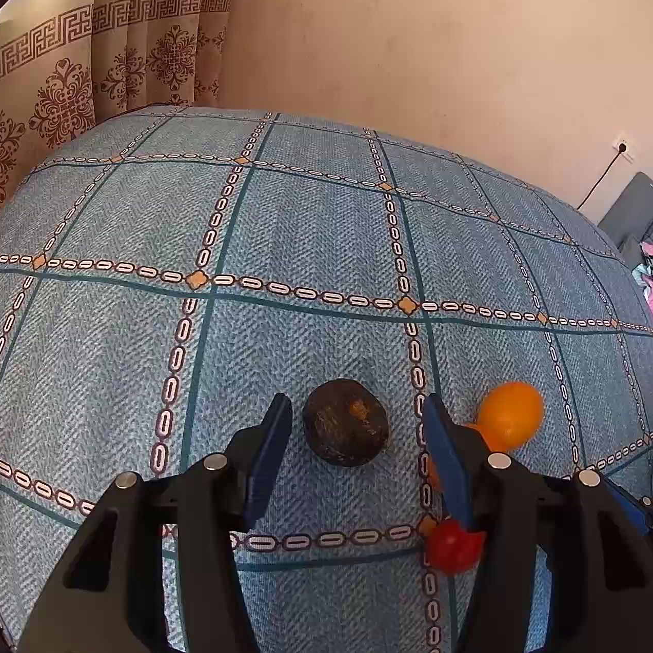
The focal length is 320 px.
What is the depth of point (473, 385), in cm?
17.6
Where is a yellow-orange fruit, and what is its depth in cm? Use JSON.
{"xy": [510, 415], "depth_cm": 14.2}
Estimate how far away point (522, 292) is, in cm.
23.5
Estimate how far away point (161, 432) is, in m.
0.113
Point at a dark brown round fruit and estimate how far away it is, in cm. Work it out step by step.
Position in the image: (345, 422)
Edge pixels: (314, 453), (373, 395)
Span in pixels = √((373 - 314)² + (453 - 395)²) = 83 px
Real span ≈ 3.5 cm
Distance = focal length · real span / span in pixels = 320 · 3.5 / 83 = 13.5 cm
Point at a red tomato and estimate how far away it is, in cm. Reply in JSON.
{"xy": [453, 546], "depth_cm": 10.5}
